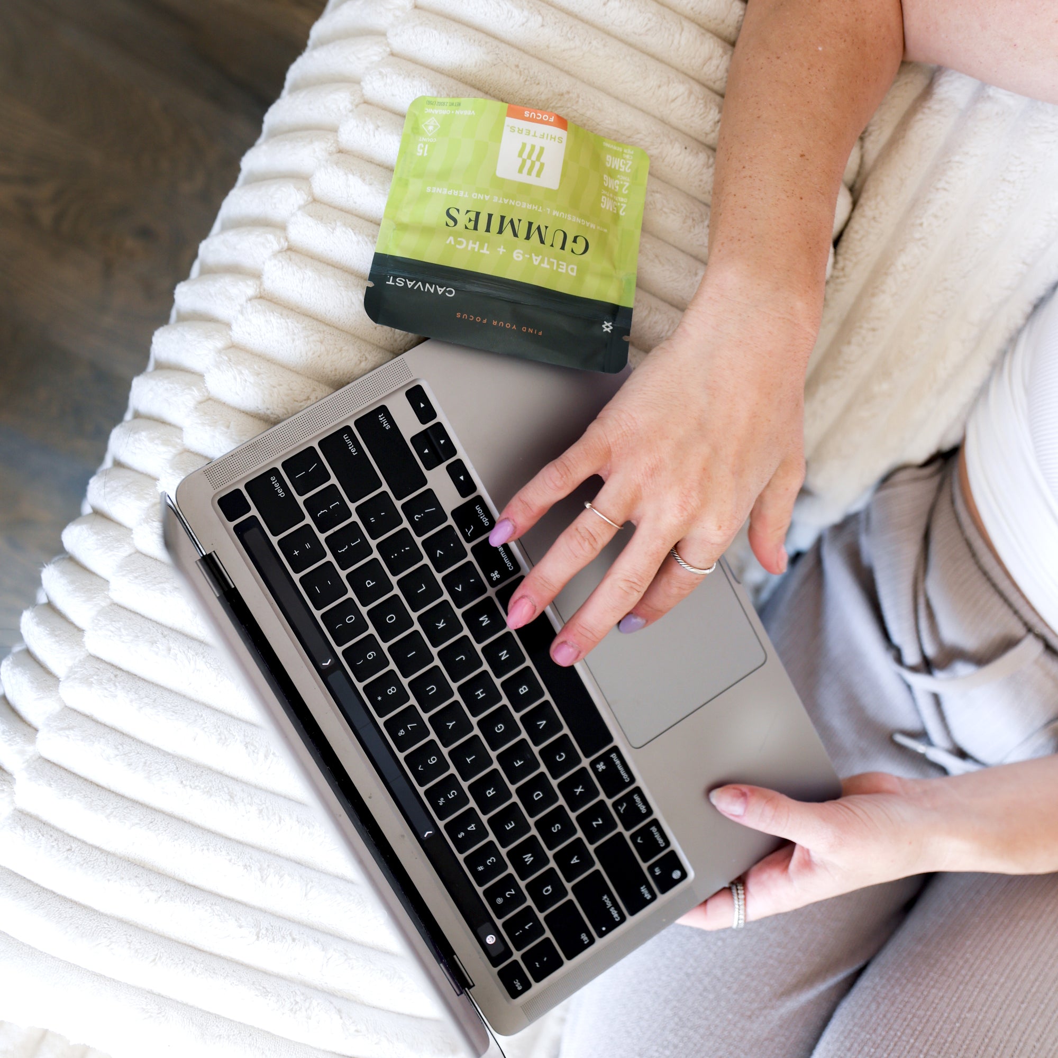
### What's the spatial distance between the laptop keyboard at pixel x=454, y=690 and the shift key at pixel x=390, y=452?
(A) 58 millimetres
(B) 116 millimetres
(B) 116 millimetres

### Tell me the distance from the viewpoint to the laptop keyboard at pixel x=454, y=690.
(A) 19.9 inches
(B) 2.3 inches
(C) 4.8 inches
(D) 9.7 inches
(A) 19.9 inches

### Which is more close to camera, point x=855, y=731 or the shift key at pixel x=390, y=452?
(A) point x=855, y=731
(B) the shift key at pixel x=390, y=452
(B) the shift key at pixel x=390, y=452

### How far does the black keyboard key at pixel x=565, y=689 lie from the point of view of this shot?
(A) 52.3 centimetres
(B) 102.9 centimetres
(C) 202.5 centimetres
(A) 52.3 centimetres

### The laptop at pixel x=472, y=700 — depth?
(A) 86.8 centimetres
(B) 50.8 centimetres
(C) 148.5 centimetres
(B) 50.8 centimetres

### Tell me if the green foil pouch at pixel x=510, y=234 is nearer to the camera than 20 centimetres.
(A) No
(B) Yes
(A) No

